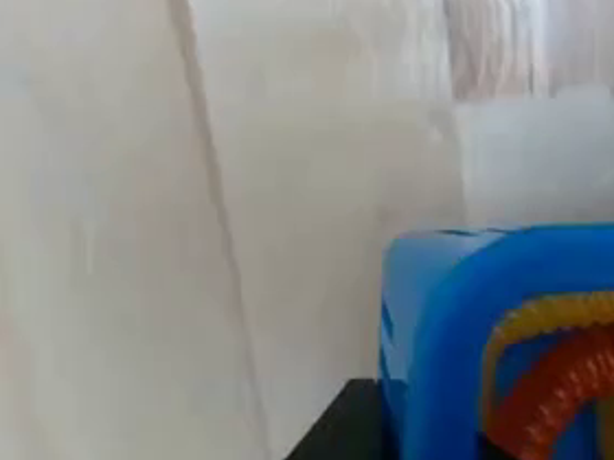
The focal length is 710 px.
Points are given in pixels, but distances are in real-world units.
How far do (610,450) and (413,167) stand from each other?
0.062 m

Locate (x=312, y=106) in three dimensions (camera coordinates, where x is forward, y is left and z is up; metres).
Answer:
(0.129, -0.001, 0.022)

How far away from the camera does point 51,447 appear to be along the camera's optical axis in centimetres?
14.1

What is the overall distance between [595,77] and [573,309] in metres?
0.041

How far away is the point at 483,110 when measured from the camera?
12.8 cm

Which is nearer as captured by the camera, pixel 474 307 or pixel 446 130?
pixel 474 307

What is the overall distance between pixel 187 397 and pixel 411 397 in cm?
7.5

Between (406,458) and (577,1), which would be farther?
(577,1)

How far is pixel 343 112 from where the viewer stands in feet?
0.424

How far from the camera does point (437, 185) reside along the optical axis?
13.1 centimetres

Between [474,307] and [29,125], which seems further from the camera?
[29,125]

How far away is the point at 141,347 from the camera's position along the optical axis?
137 mm

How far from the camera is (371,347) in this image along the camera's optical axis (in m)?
0.136

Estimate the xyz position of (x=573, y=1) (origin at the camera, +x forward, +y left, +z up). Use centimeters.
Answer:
(12.5, -4.6, 3.9)

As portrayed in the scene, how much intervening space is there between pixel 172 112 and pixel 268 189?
22 mm

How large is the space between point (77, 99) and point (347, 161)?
0.049m

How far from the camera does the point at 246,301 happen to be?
5.32 inches

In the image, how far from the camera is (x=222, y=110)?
130mm

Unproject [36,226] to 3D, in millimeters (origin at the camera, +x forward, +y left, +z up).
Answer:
(134, 50, 0)

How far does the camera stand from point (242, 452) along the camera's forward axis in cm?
14.0

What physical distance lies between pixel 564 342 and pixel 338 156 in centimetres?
5.2
